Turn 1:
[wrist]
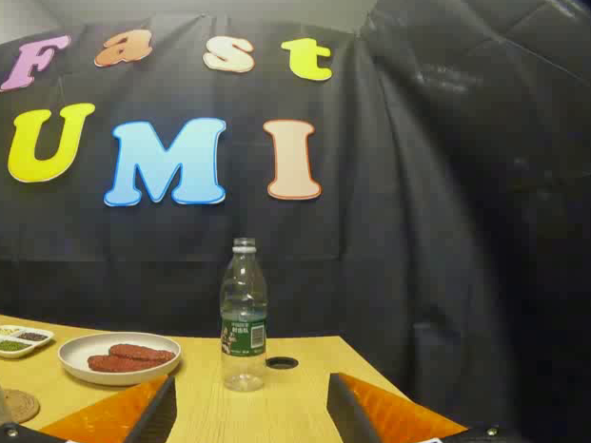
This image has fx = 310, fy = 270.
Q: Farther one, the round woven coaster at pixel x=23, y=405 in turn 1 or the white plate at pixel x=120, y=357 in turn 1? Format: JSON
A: {"estimate": "white plate"}
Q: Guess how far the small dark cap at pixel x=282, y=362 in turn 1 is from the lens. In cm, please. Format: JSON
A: {"estimate_cm": 46.3}
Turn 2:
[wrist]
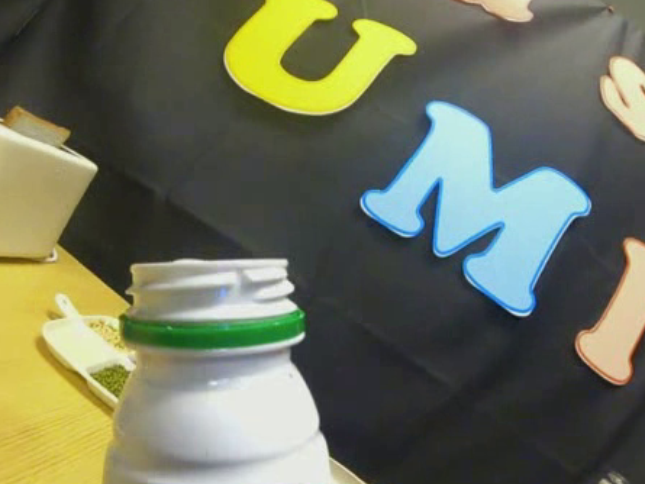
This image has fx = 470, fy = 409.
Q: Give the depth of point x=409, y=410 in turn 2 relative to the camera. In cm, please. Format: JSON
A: {"estimate_cm": 76.4}
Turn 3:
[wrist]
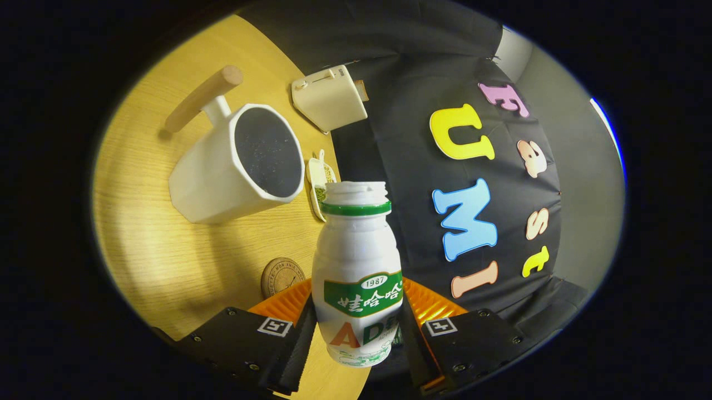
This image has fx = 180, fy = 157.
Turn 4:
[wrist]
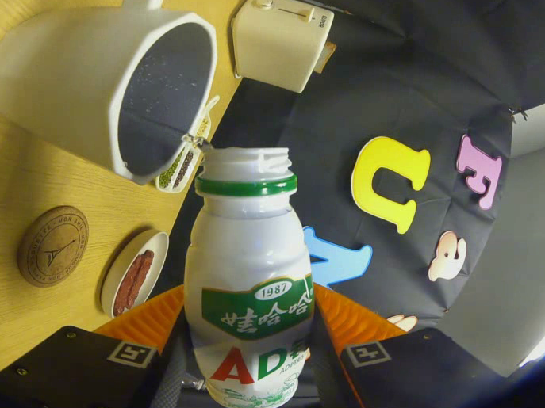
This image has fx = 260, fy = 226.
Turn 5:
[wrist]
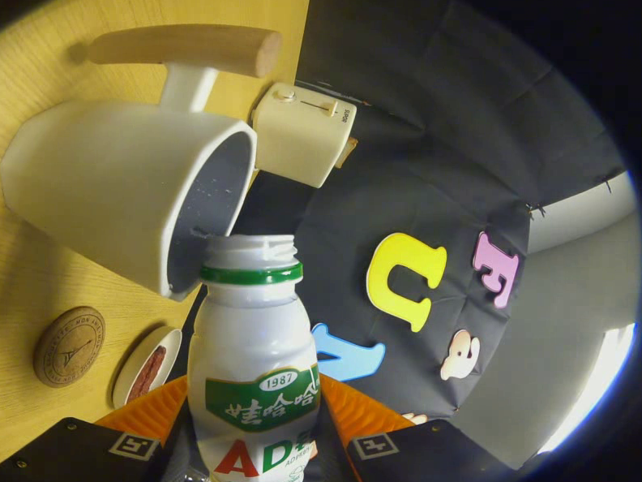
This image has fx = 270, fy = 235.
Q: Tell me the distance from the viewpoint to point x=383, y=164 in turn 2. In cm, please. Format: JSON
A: {"estimate_cm": 85.9}
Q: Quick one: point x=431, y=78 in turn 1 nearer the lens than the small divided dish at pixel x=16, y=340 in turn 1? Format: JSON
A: {"estimate": false}
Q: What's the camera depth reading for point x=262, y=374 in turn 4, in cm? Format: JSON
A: {"estimate_cm": 9.3}
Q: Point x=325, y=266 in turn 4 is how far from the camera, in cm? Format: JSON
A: {"estimate_cm": 86.1}
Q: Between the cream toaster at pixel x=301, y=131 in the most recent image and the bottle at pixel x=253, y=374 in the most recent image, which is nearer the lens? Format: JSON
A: {"estimate": "bottle"}
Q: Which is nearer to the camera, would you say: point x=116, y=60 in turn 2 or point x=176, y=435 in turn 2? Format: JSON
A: {"estimate": "point x=176, y=435 in turn 2"}
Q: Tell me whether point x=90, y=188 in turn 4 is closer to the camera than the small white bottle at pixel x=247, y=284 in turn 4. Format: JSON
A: {"estimate": false}
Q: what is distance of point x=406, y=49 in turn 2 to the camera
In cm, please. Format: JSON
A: {"estimate_cm": 91.0}
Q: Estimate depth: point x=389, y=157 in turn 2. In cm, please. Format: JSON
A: {"estimate_cm": 86.1}
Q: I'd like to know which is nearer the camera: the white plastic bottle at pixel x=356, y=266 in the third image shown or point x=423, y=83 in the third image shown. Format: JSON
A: {"estimate": "white plastic bottle at pixel x=356, y=266 in the third image shown"}
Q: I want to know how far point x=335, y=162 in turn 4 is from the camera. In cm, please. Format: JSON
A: {"estimate_cm": 86.9}
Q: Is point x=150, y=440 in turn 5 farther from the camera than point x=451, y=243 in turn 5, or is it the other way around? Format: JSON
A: {"estimate": "point x=451, y=243 in turn 5"}
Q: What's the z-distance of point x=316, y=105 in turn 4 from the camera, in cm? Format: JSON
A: {"estimate_cm": 85.4}
